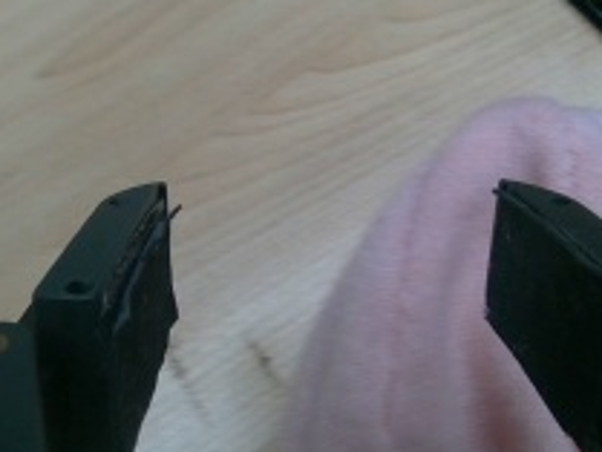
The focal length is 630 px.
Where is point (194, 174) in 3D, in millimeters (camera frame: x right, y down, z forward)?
(-33, -16, 188)

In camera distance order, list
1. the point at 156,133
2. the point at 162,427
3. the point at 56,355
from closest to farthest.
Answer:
1. the point at 56,355
2. the point at 162,427
3. the point at 156,133

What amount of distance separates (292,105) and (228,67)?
0.025m

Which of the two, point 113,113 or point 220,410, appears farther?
point 113,113

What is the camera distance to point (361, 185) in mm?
183

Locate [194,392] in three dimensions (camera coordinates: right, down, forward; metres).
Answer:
(-0.029, 0.045, 0.169)

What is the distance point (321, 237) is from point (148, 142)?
62mm

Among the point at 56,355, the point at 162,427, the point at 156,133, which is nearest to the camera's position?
the point at 56,355

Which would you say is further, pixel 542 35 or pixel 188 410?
pixel 542 35

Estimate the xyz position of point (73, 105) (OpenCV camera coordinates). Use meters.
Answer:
(-0.074, -0.039, 0.198)

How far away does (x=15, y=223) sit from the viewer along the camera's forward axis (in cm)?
18.7

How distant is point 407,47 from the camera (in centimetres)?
19.6

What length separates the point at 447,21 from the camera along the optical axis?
198 mm

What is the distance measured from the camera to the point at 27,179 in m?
0.191

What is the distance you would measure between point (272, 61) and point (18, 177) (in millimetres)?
88

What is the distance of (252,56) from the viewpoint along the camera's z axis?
199mm

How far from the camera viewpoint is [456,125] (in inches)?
7.38

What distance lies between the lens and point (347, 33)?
7.85 inches

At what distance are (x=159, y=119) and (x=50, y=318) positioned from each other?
13.3 centimetres

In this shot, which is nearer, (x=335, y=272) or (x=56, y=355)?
(x=56, y=355)

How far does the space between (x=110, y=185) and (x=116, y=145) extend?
0.044ft

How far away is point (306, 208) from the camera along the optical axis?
182 millimetres

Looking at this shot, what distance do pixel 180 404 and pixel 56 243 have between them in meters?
0.061
